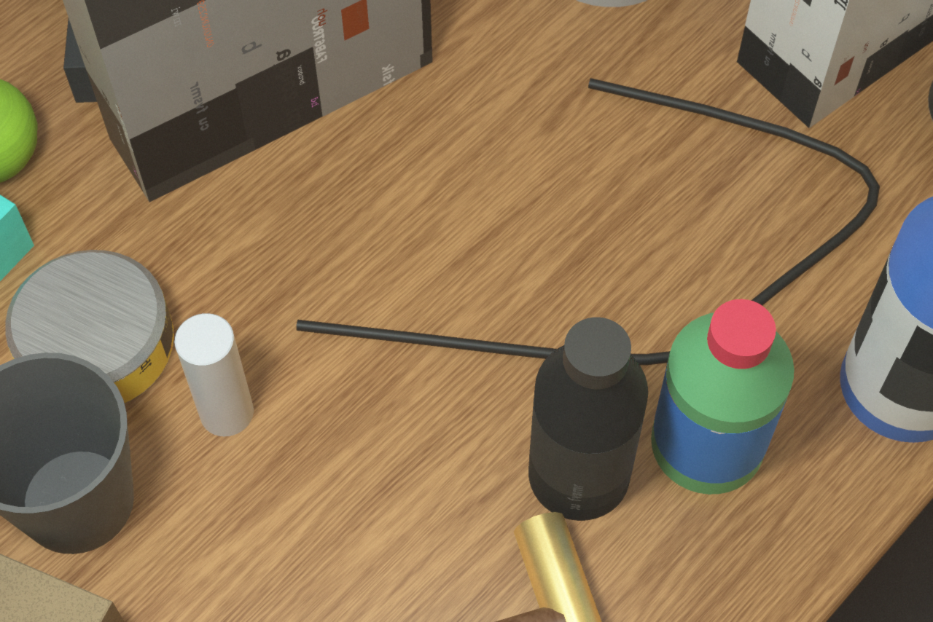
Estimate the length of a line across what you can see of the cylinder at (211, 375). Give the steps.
Real size ≈ 2.8 cm
Opposite edges: (188, 383), (241, 366)
Size in pixels = sqrt((241 - 188)^2 + (383 - 366)^2) = 56 px
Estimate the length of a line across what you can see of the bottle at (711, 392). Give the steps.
Real size ≈ 5.8 cm
Opposite edges: (664, 376), (780, 415)
Size in pixels = sqrt((780 - 664)^2 + (415 - 376)^2) = 122 px
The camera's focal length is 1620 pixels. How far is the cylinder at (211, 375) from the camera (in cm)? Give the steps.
Distance from the camera = focal length * real size / size in pixels = 1620 * 2.8 / 56 = 81.0 cm
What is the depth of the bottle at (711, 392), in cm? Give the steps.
Distance from the camera = focal length * real size / size in pixels = 1620 * 5.8 / 122 = 77.0 cm
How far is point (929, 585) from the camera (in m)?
1.595
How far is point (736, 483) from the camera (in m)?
0.835
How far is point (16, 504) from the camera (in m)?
0.823
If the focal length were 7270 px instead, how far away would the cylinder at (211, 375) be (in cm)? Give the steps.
Distance from the camera = focal length * real size / size in pixels = 7270 * 2.8 / 56 = 363.5 cm
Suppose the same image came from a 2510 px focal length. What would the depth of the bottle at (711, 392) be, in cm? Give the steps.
Distance from the camera = focal length * real size / size in pixels = 2510 * 5.8 / 122 = 119.3 cm
